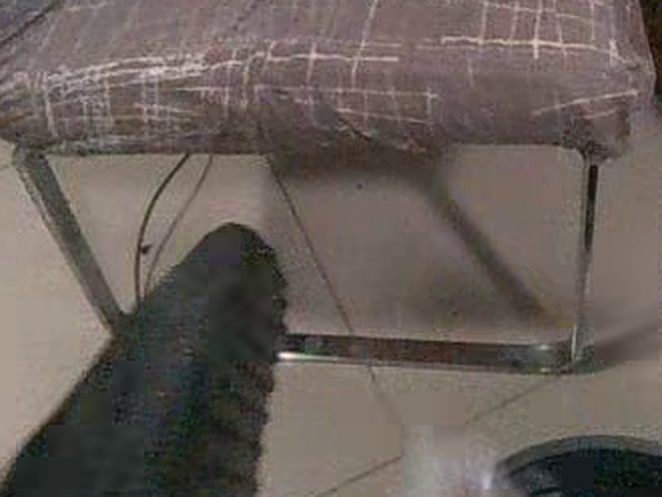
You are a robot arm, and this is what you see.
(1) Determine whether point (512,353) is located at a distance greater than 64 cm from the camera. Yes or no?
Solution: Yes
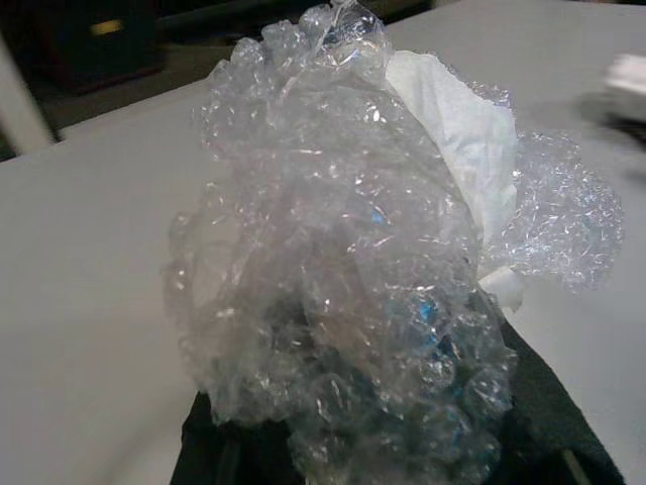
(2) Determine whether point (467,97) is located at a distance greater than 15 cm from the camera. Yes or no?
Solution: No
